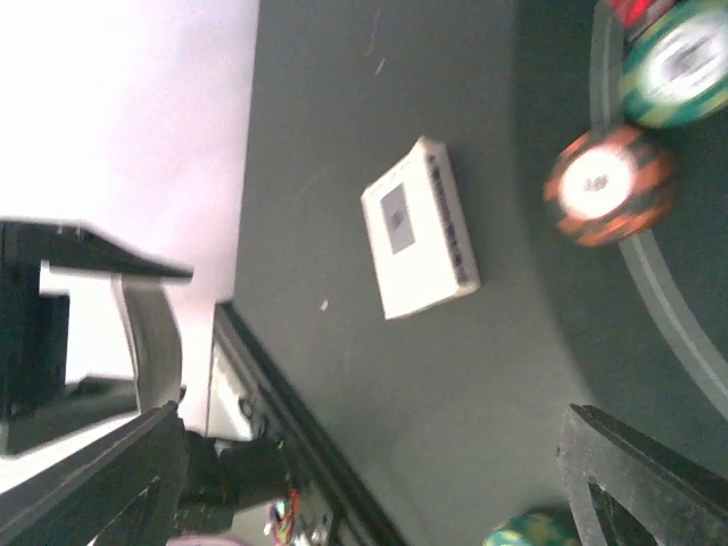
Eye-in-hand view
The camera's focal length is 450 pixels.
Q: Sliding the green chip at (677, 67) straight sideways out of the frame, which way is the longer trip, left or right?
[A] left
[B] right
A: [A]
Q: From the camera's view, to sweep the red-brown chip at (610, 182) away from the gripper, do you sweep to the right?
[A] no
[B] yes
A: [B]
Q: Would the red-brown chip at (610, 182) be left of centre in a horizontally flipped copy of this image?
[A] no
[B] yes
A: [B]
